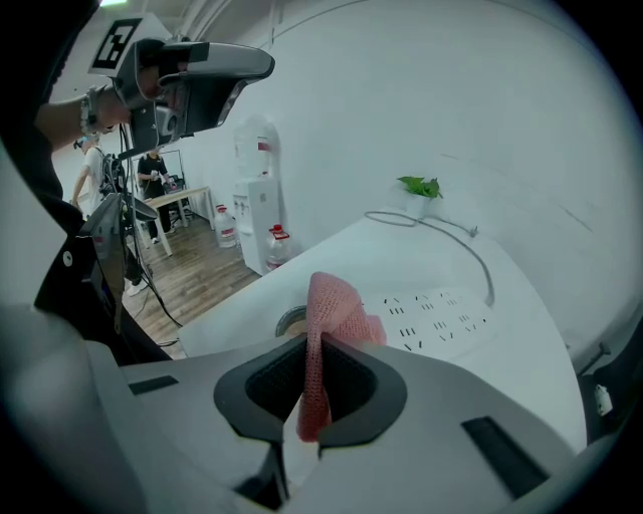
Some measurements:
Q1. Quick one: depth of the power strip? It may not be in the frame, in which case answer "skip".
A1. 14.2 centimeters

Q2. Based on this photo, what's the distance between the spot at pixel <409, 125> and the spot at pixel <240, 183>?
A2. 114.6 centimeters

Q3. closer to camera: the spot at pixel <225, 165> or the spot at pixel <317, 334>?
A3. the spot at pixel <317, 334>

